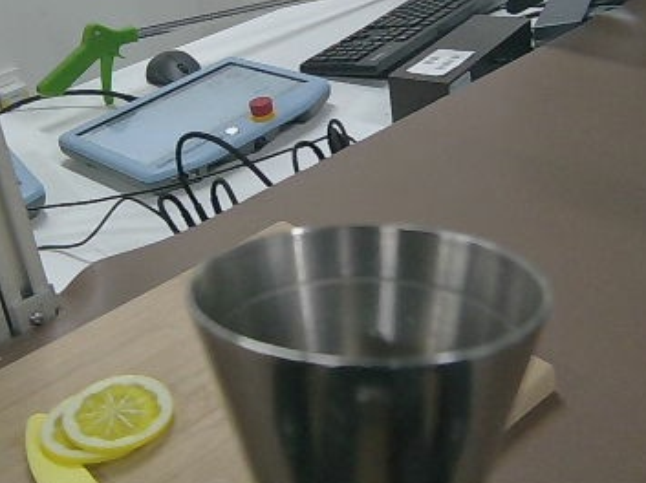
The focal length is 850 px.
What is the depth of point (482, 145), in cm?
72.3
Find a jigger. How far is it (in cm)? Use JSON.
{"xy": [366, 344], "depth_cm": 17.2}
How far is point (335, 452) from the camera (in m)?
0.135
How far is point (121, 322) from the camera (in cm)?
53.7
